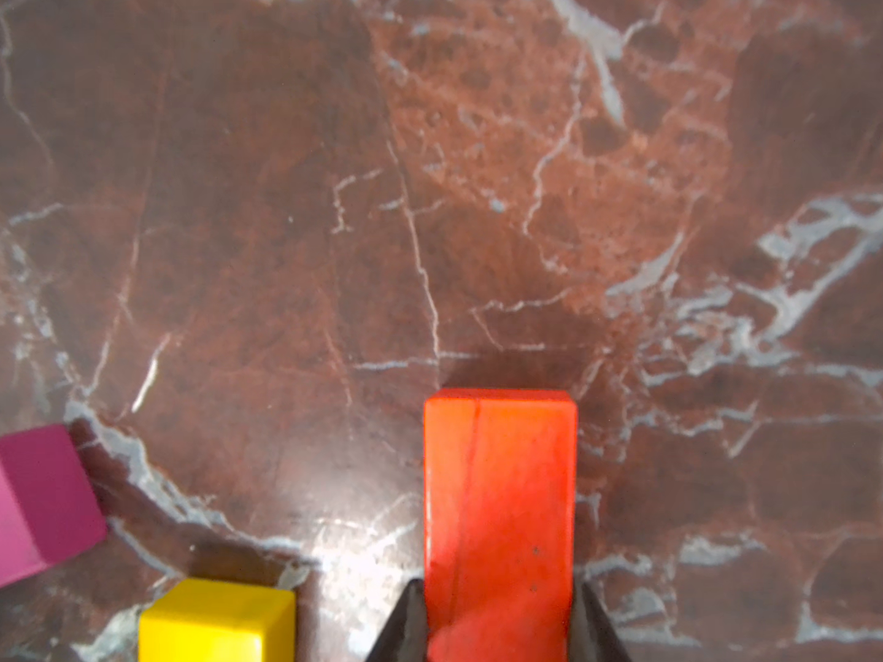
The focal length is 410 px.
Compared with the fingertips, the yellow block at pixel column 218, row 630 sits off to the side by 60mm to the left.
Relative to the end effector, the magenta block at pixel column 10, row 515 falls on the left.
